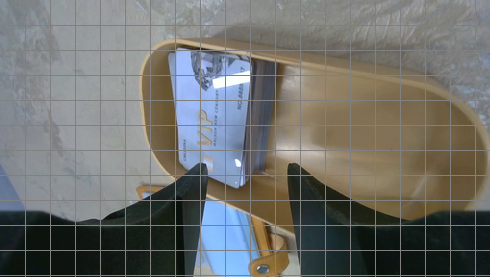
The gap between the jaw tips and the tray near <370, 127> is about 7.6 centimeters.
